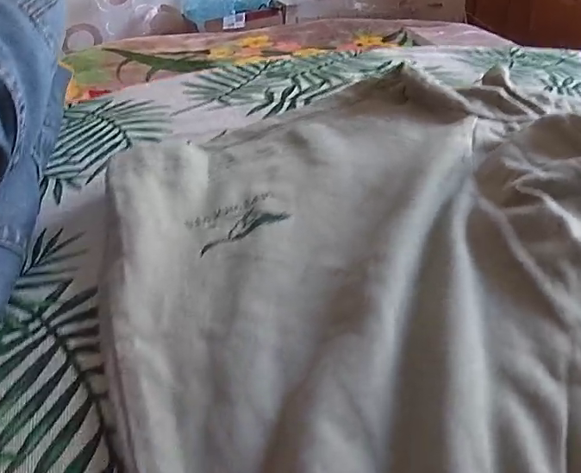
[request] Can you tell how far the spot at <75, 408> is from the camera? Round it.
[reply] 16 centimeters
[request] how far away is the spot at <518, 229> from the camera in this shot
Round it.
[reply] 20 centimeters
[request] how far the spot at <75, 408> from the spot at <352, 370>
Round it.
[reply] 9 centimeters
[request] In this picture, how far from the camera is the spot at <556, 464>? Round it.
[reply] 12 centimeters
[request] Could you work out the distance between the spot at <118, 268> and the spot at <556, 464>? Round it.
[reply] 16 centimeters
